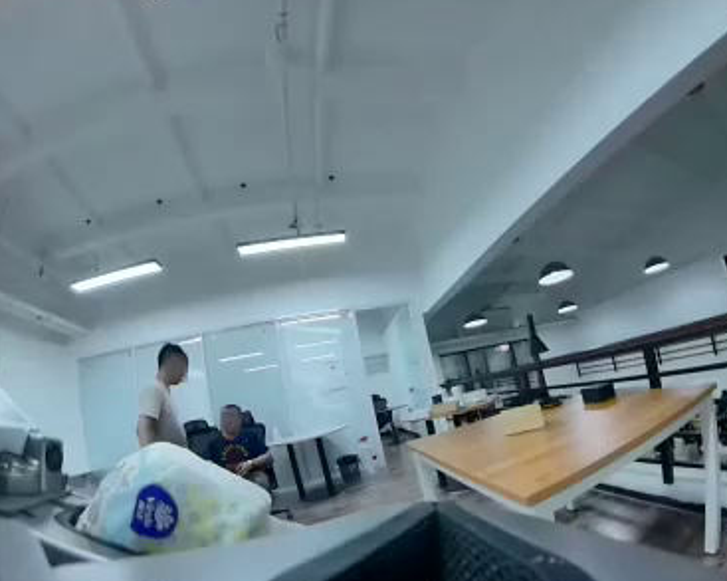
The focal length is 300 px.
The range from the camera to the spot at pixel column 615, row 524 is 91.7cm.
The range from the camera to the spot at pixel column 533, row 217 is 221.4cm.
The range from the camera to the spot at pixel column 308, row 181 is 395.7cm.
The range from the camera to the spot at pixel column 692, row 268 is 416.8cm.
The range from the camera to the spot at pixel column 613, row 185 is 395.2cm.
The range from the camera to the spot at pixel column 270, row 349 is 433.2cm.
